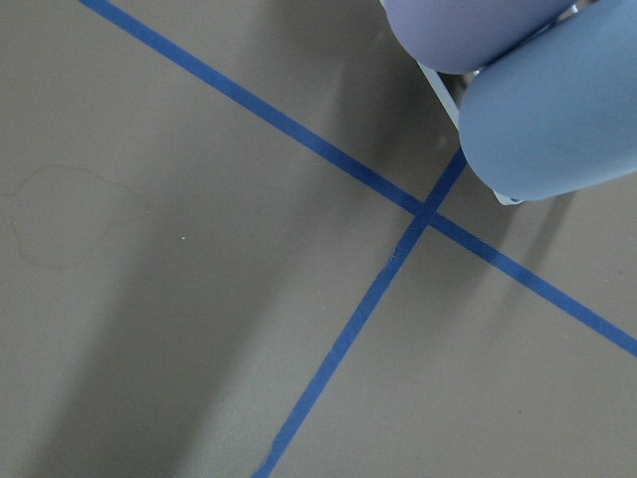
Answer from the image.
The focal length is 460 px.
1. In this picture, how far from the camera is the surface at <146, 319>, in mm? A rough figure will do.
292 mm
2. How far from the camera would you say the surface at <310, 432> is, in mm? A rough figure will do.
297 mm
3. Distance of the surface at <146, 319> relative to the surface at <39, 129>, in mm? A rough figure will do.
136 mm
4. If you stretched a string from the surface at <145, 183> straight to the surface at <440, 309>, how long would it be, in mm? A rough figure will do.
204 mm
